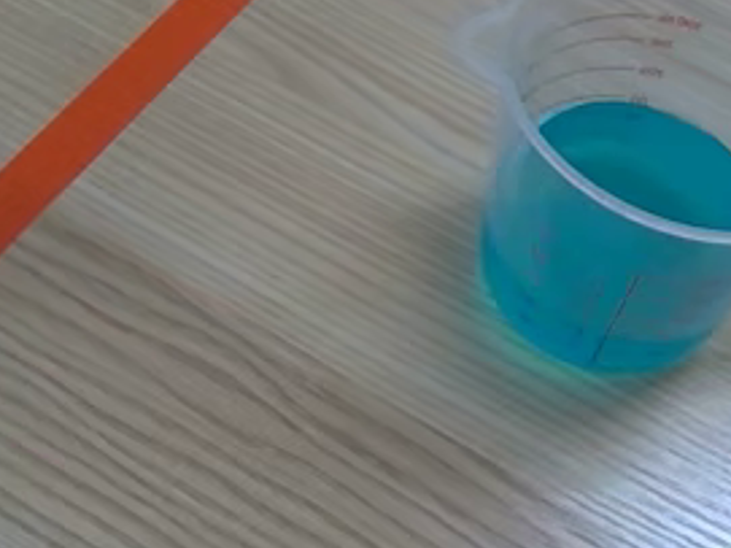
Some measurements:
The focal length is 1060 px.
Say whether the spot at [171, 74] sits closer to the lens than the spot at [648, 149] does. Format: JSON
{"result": false}
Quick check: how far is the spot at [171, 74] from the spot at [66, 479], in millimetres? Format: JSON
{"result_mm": 138}
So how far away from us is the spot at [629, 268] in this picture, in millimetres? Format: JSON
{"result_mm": 245}
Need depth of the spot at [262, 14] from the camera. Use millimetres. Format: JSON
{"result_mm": 369}
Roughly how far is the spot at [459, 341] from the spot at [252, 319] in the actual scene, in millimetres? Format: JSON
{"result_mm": 60}
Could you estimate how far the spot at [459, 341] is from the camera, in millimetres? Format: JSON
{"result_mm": 309}
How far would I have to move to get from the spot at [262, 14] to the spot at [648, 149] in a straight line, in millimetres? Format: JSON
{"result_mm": 144}
